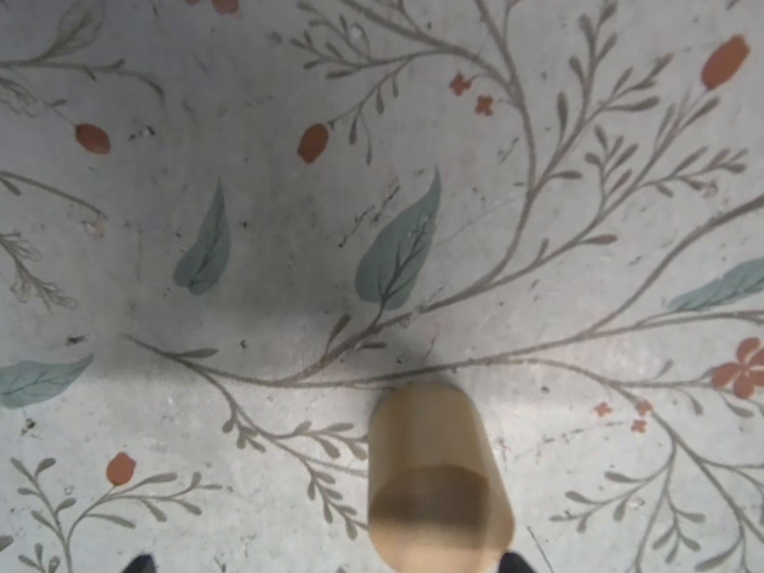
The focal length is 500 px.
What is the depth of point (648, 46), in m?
0.10
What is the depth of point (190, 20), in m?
0.10
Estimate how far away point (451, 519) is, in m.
0.10
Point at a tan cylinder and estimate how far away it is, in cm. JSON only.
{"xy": [439, 506], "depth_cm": 10.2}
